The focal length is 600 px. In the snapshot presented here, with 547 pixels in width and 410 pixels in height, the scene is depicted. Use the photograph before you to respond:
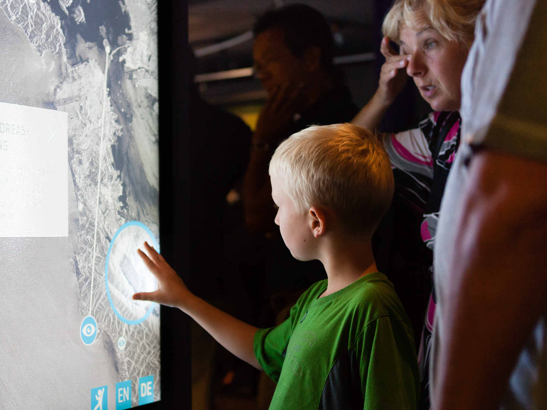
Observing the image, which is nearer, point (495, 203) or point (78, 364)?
point (495, 203)

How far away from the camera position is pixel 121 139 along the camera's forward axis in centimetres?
109

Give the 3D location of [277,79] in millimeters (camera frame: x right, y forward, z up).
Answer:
(9, 1724, 353)

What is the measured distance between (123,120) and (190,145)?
68 centimetres

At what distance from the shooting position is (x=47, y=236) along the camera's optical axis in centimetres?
94

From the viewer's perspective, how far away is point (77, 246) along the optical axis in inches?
38.9

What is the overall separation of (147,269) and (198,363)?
0.72 metres

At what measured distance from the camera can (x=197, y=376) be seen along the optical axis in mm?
1756

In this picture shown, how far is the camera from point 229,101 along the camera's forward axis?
5.99 ft

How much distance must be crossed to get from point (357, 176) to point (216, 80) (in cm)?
92

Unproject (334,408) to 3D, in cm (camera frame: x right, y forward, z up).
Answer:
(10, 95, -32)

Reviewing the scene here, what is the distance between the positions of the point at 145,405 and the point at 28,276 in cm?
37

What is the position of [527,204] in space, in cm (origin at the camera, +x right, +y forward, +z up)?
(19, 46, 0)

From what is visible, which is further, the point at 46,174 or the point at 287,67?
the point at 287,67

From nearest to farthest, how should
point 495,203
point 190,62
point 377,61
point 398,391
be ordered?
1. point 495,203
2. point 398,391
3. point 377,61
4. point 190,62

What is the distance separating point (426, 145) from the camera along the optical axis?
1.39 metres

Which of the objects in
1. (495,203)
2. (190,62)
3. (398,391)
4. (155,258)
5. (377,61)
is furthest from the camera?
(190,62)

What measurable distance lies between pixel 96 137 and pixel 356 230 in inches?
18.9

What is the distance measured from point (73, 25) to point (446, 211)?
0.75m

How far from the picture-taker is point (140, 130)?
1.14 metres

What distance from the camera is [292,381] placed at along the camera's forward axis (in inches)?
39.9

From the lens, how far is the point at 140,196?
1.13 m

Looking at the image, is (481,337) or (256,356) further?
(256,356)
